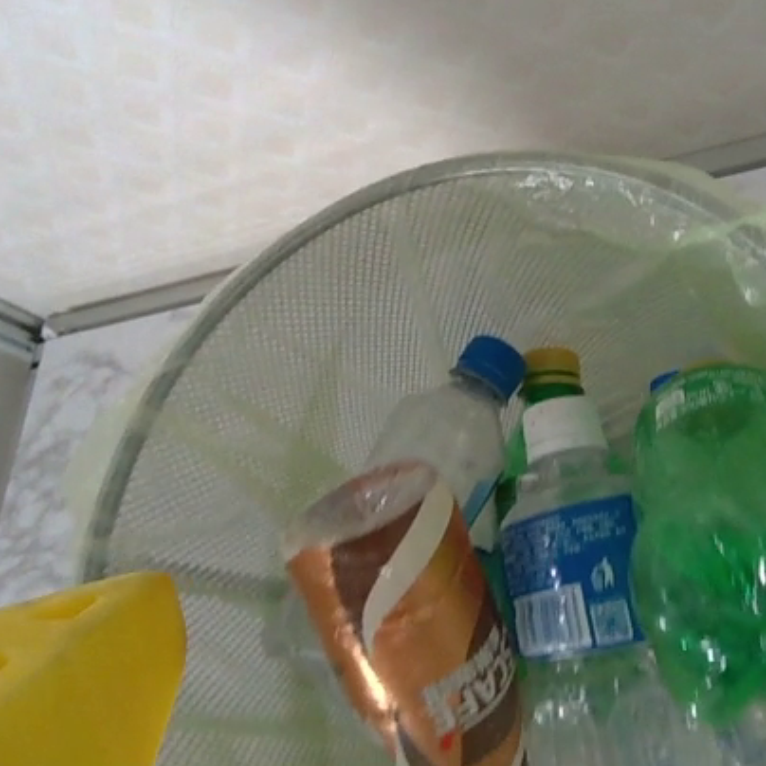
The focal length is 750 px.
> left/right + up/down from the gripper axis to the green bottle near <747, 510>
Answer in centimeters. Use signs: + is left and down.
(-5.8, 3.7)
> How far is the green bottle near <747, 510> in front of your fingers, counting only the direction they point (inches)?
2.7
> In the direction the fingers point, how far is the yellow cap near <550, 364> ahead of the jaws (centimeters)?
24.6
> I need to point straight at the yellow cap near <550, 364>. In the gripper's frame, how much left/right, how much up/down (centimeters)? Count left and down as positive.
(-2.6, 9.2)
